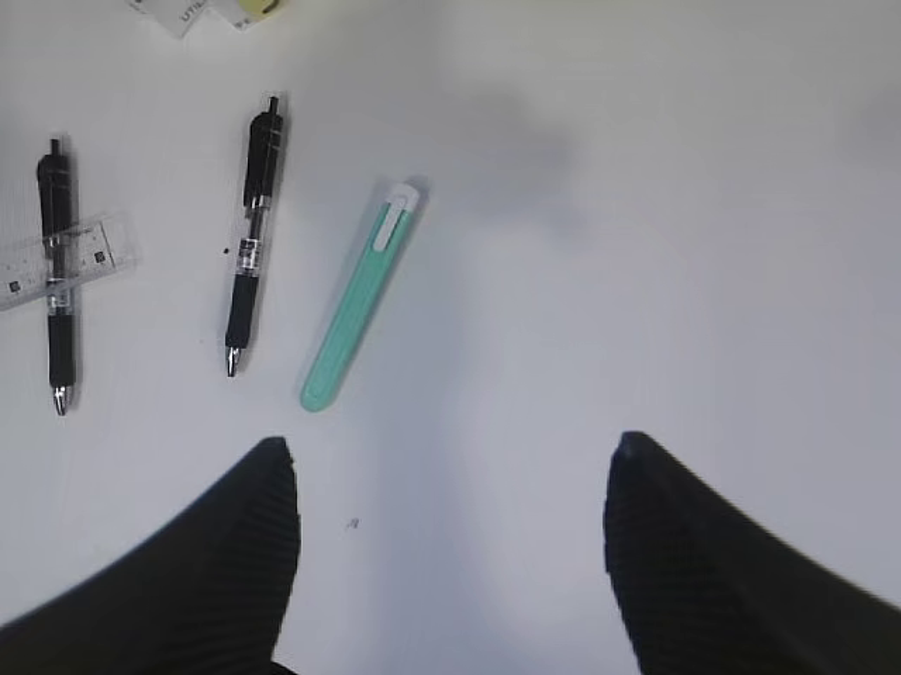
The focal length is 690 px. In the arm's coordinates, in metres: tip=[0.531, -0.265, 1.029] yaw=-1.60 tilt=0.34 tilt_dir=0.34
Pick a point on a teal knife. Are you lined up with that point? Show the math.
Teal knife: pixel (359, 301)
Spot straight below the gripper: (495, 310)
Gap right in the image ≈ -0.069 m
Gap up in the image ≈ 0.005 m
Image right, in the arm's axes = (cos(yaw), sin(yaw)) = (cos(-1.60), sin(-1.60)) = (-0.029, -1.000)
Image up, in the arm's axes = (-sin(yaw), cos(yaw)) = (1.000, -0.029)
Move = gap right × image right + gap up × image up = -0.069 × (-0.029, -1.000) + 0.005 × (1.000, -0.029) = (0.007, 0.069) m
Target = tip + move = (0.531, -0.265) + (0.007, 0.069) = (0.538, -0.196) m
Distance to move = √(0.007² + 0.069²) = 0.069 m
Lined up (within 0.02 m)? 0.069 ≥ 0.02, so no
